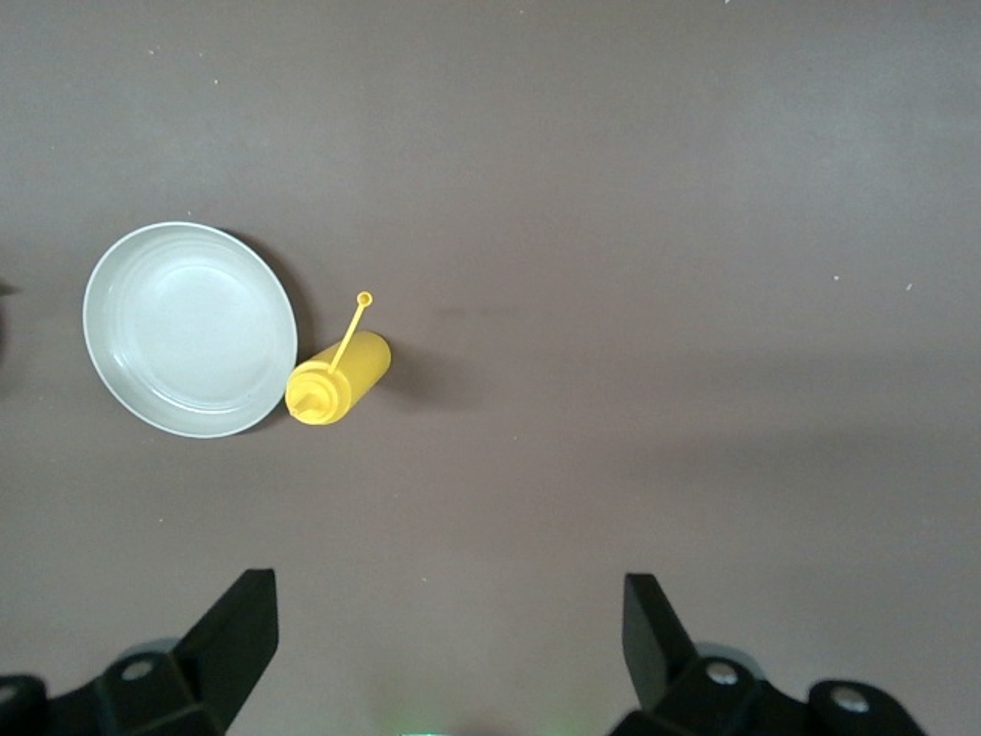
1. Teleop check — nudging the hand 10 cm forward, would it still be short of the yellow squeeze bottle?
yes
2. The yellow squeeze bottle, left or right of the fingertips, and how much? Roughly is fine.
10 cm left
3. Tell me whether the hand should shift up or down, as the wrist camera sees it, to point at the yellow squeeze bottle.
up
